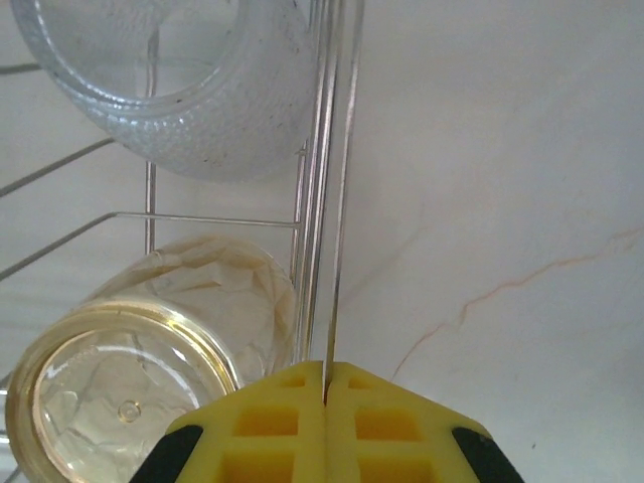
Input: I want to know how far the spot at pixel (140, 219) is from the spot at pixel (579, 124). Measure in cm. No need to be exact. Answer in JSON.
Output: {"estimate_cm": 21}
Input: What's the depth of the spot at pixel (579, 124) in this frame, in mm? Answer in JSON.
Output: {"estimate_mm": 174}
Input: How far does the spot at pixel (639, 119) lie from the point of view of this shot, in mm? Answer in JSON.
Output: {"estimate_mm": 172}
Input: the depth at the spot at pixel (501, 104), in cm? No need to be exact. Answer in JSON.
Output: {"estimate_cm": 17}
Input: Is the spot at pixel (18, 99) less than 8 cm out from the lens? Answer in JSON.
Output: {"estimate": false}
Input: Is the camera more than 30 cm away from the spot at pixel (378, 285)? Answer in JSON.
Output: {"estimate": false}
